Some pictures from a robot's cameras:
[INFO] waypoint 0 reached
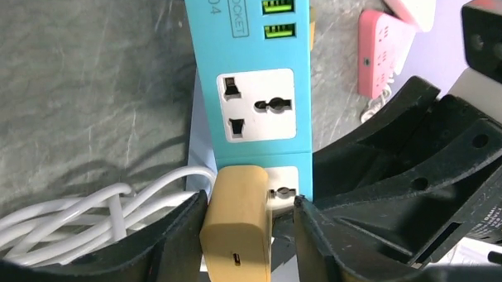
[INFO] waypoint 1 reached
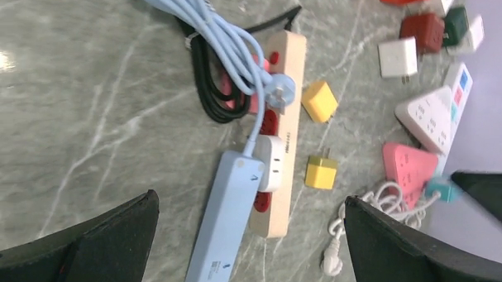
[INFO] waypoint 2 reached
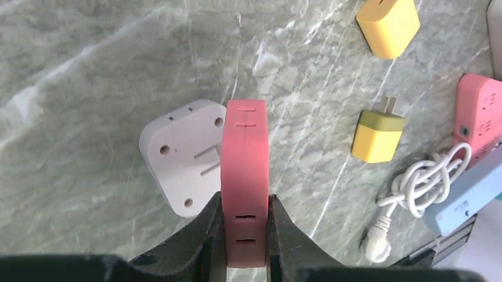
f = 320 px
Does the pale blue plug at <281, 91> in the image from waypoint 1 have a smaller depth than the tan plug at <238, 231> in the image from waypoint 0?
nope
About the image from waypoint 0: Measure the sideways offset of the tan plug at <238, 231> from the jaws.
0.004 metres to the left
